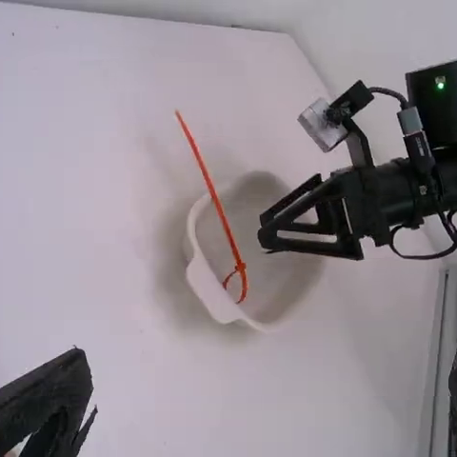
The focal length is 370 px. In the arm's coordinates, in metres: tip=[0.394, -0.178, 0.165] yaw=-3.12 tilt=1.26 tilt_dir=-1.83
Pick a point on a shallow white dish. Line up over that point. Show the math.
Shallow white dish: at (282, 276)
Spot straight below the gripper: below the image
Offset right in the image ≈ 0.188 m
Offset up in the image ≈ 0.206 m
Image right, in the arm's axes = (cos(yaw), sin(yaw)) = (cos(-3.12), sin(-3.12)) = (-1.000, -0.022)
Image up, in the arm's axes = (-sin(yaw), cos(yaw)) = (0.022, -1.000)
Move = offset right · image right + offset up · image up = 0.188 · (-1.000, -0.022) + 0.206 · (0.022, -1.000) = (-0.183, -0.210) m
Target = tip + move = (0.394, -0.178) + (-0.183, -0.210) = (0.211, -0.388) m
Distance to move = √((-0.183)² + (-0.210)²) = 0.279 m
Lined up before the move (within 0.02 m)? 0.279 ≥ 0.02, so no
